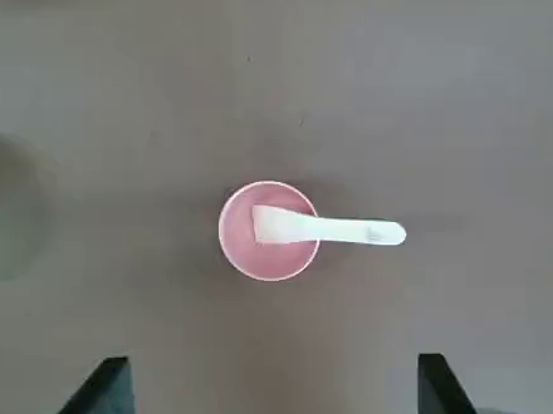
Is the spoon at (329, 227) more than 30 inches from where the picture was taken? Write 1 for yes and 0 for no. 0
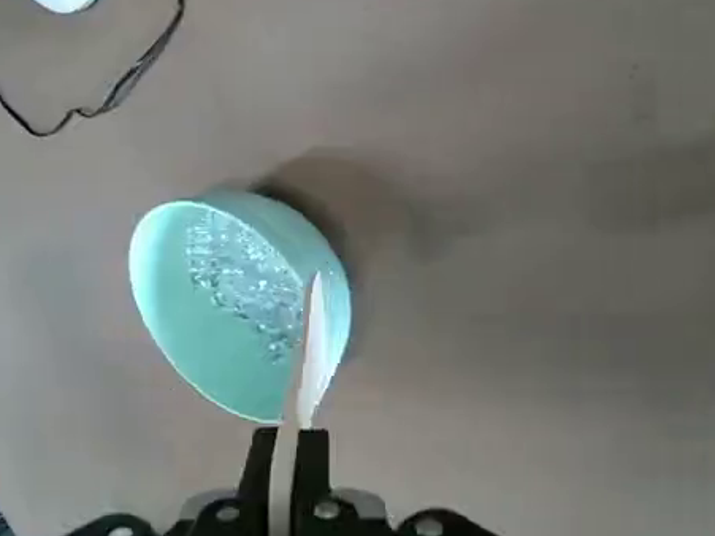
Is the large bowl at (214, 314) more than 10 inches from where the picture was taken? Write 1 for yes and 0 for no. 1
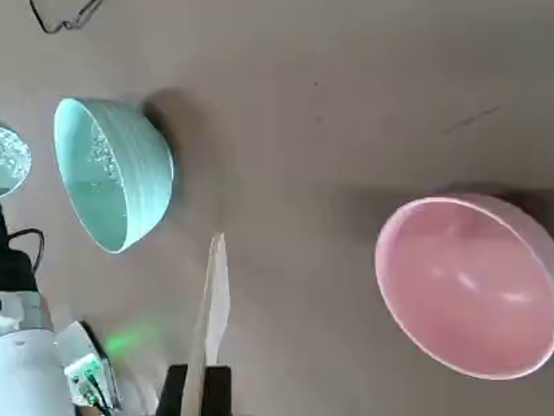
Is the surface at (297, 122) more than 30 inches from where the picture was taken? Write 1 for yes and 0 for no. 0
